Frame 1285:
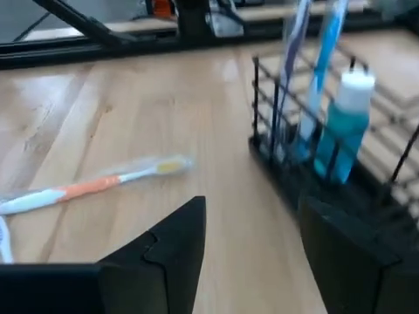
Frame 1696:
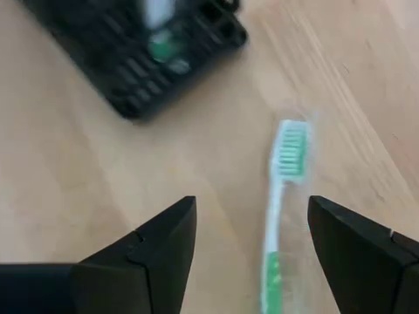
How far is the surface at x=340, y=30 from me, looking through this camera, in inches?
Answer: Somewhere near 6.2 inches.
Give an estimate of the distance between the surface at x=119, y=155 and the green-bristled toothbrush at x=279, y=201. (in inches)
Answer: roughly 3.4 inches
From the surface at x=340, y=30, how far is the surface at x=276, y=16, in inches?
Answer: I get 1.5 inches.
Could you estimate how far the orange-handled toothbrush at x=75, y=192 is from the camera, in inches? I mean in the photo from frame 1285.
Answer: Depth: 10.6 inches.
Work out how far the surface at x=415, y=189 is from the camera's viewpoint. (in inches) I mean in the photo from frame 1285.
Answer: Looks like 9.3 inches.
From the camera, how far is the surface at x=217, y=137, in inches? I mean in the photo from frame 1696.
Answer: The camera is 5.8 inches from the surface at x=217, y=137.
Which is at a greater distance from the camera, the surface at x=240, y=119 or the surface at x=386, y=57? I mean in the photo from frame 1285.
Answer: I think the surface at x=386, y=57.
